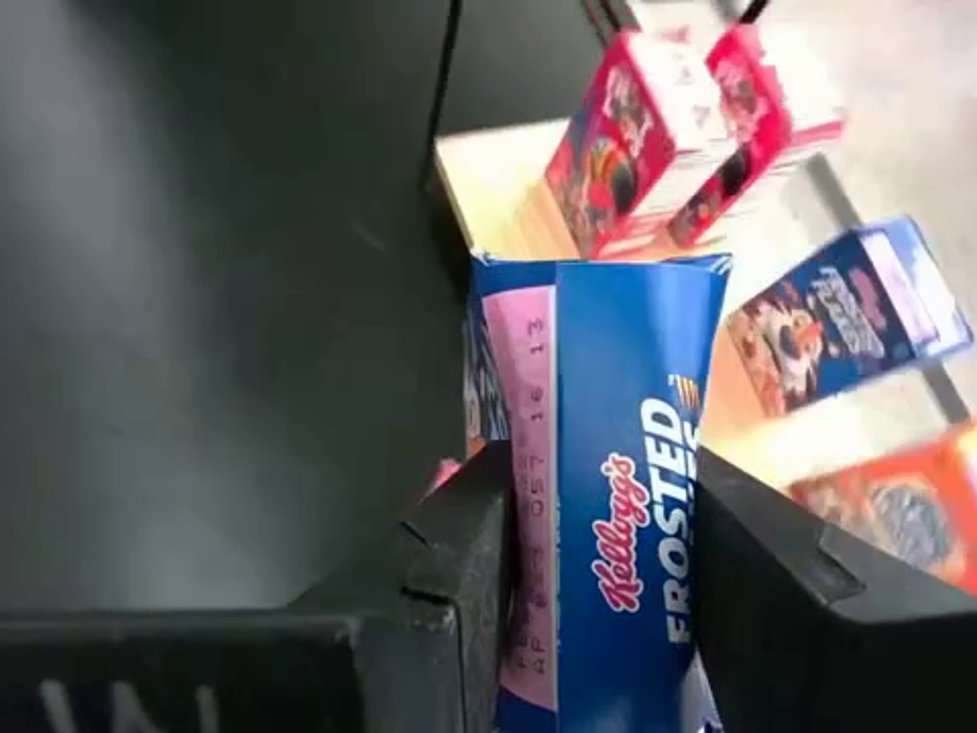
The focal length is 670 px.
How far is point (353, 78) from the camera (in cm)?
46.8
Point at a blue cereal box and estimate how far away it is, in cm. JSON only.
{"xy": [857, 316], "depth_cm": 33.6}
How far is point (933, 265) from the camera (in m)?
0.323
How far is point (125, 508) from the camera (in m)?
0.342
